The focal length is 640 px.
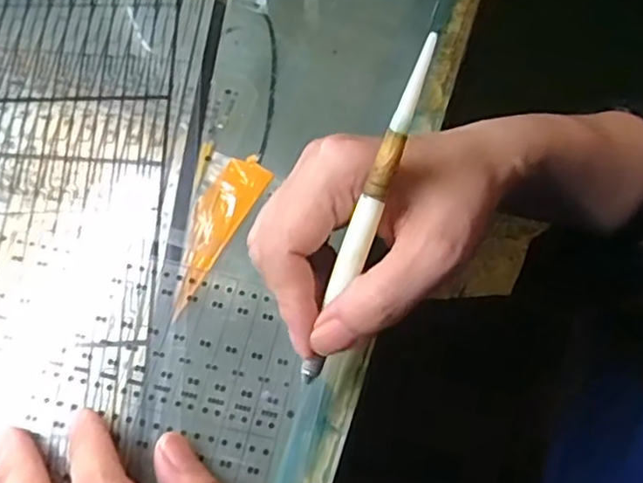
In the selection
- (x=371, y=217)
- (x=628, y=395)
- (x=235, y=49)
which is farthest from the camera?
(x=235, y=49)

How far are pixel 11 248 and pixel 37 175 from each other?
3.7 cm

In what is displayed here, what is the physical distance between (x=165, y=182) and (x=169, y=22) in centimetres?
9.9

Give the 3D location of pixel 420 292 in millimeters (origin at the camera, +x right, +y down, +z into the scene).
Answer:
(35, 18, 226)

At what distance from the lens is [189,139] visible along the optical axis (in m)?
0.310

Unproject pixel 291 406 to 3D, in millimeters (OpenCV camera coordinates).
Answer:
(-12, 67, 265)

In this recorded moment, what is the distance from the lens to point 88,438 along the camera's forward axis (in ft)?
0.786

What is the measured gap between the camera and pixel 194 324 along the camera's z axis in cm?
27.7

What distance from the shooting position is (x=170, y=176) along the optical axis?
0.302m

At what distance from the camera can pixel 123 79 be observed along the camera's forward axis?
32.5cm

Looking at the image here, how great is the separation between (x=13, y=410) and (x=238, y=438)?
8.9 centimetres

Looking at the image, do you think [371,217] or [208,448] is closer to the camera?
[371,217]

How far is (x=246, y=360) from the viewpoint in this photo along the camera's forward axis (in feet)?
0.894

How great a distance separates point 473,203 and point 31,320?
0.187m

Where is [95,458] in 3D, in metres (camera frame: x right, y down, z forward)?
(-0.077, 0.074, 0.231)

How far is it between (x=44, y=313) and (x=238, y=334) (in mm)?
80

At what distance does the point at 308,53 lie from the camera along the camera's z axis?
1.792ft

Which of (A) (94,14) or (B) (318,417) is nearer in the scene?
(B) (318,417)

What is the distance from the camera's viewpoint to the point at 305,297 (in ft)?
0.772

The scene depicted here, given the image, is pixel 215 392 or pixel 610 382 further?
pixel 610 382

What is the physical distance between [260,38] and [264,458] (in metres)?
0.391

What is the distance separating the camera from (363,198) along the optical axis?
0.753 feet

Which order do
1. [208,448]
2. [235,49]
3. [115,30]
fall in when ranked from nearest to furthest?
[208,448]
[115,30]
[235,49]
